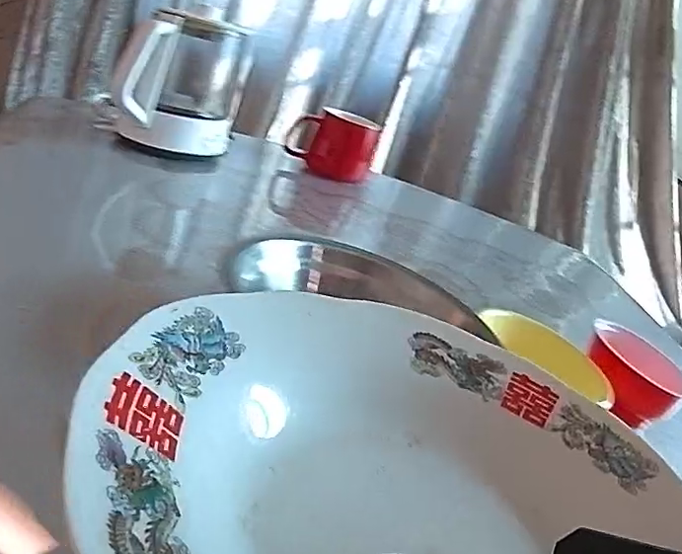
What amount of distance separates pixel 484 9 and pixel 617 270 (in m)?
0.987

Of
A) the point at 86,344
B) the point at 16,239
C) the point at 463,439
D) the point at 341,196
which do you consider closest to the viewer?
the point at 463,439

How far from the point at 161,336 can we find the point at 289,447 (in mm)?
47

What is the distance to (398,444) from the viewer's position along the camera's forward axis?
189 mm

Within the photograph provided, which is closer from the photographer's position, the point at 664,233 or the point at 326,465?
the point at 326,465

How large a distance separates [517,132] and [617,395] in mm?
1603

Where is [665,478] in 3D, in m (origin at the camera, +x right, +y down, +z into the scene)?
(0.118, 0.064, 0.185)

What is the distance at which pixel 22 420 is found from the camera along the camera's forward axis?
0.776 feet

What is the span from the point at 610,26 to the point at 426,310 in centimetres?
182.3

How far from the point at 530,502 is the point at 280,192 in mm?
531

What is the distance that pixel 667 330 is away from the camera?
2.074 meters

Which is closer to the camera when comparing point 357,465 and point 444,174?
point 357,465

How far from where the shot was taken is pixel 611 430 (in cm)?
20.3

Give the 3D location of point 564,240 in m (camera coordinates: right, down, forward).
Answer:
(0.729, -0.144, 1.905)

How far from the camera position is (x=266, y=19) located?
1.764 metres

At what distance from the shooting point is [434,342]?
0.712 ft

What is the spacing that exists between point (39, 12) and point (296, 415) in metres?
1.904

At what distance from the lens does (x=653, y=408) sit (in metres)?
0.456

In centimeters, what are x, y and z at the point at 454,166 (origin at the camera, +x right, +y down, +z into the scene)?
(37.5, -37.4, 197.1)

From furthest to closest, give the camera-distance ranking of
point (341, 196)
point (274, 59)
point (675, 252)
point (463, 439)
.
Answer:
point (675, 252)
point (274, 59)
point (341, 196)
point (463, 439)

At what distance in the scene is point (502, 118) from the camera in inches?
74.89

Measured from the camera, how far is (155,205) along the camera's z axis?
52.0 centimetres

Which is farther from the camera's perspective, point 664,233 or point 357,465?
point 664,233
